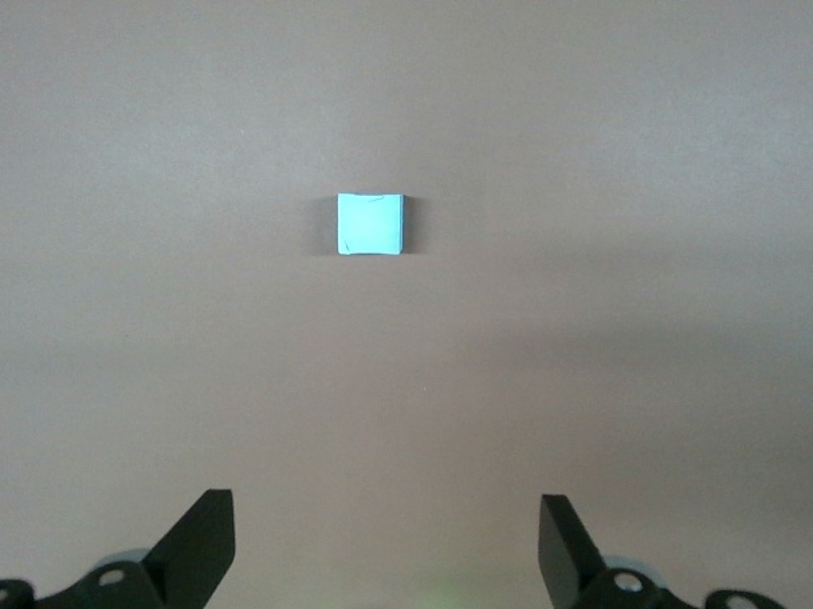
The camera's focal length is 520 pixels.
fingertips → the blue block located at [369, 217] = 0.39 m
